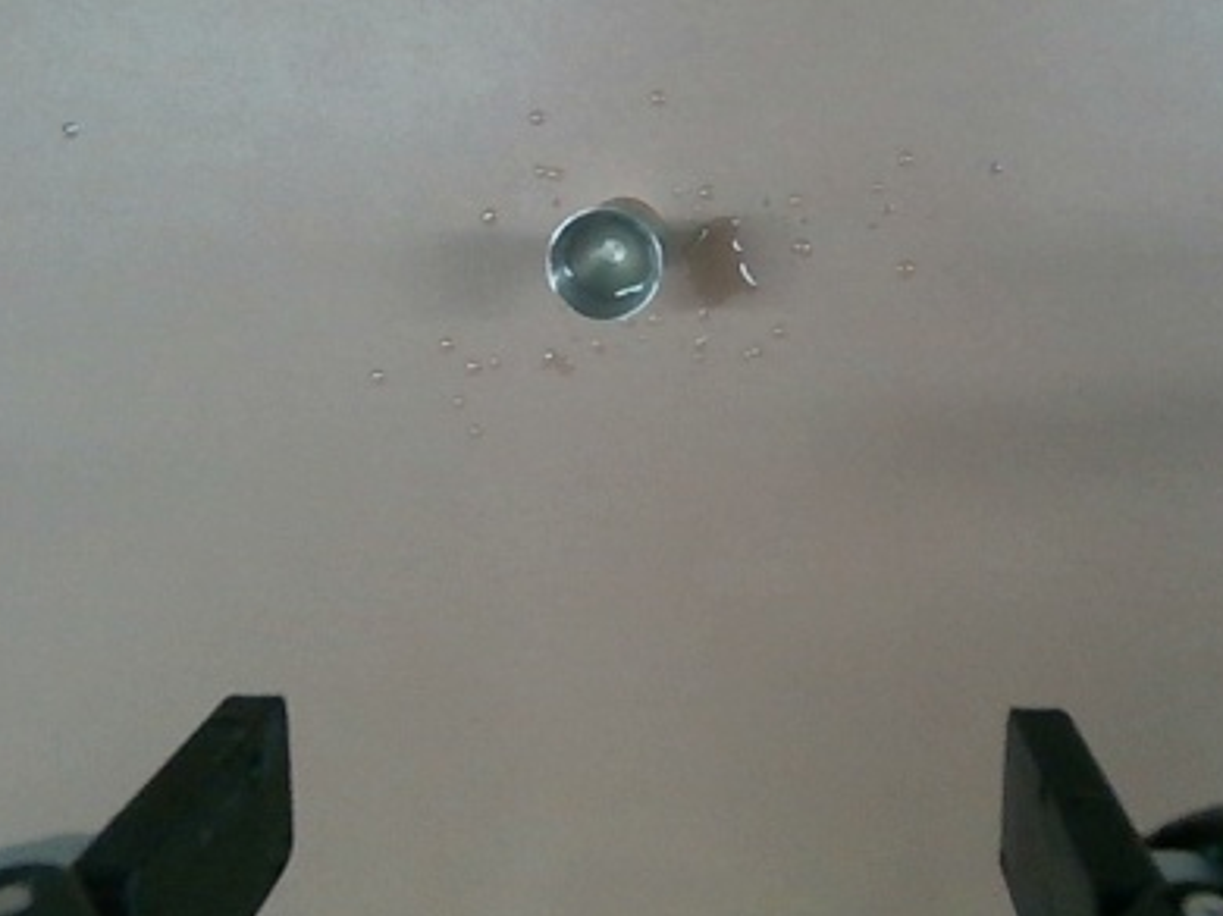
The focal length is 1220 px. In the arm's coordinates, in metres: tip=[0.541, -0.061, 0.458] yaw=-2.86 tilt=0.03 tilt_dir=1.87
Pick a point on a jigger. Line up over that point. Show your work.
Jigger: at (606, 265)
Where the gripper would land: (705, 326)
Gap right in the image ≈ -0.039 m
Gap up in the image ≈ 0.041 m
Image right, in the arm's axes = (cos(yaw), sin(yaw)) = (cos(-2.86), sin(-2.86)) = (-0.961, -0.278)
Image up, in the arm's axes = (-sin(yaw), cos(yaw)) = (0.278, -0.961)
Move = gap right · image right + gap up · image up = -0.039 · (-0.961, -0.278) + 0.041 · (0.278, -0.961) = (0.049, -0.029) m
Goal = tip + move = (0.541, -0.061) + (0.049, -0.029) = (0.590, -0.090) m
Distance to move = √(0.049² + (-0.029)²) = 0.057 m
Lined up to begin with (within 0.02 m)? 0.057 ≥ 0.02, so no
